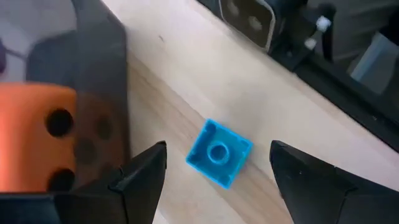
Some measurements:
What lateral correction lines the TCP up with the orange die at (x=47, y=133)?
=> 8.7 centimeters to the left
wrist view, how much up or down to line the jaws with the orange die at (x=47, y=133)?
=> 1.2 centimeters up
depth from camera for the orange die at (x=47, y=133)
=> 10.0 centimeters
